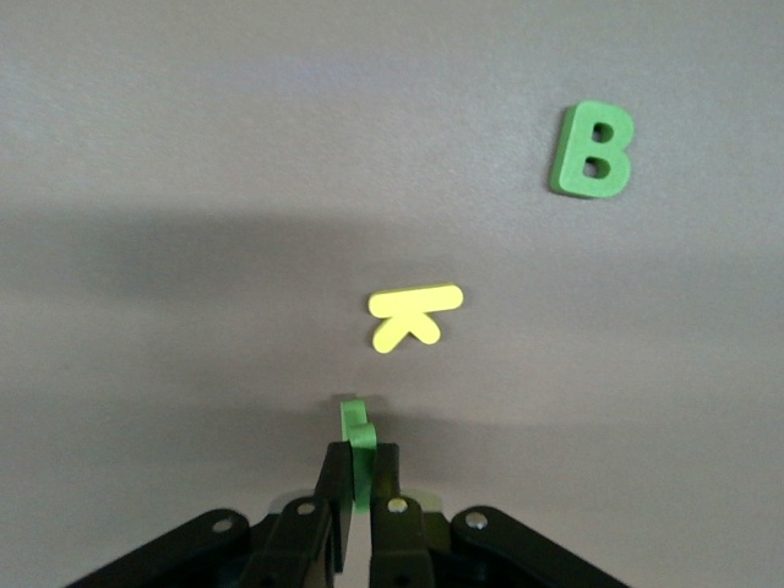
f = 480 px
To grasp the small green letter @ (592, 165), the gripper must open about 2.4 centimeters.
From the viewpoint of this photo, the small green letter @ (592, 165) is 17.0 centimeters away.
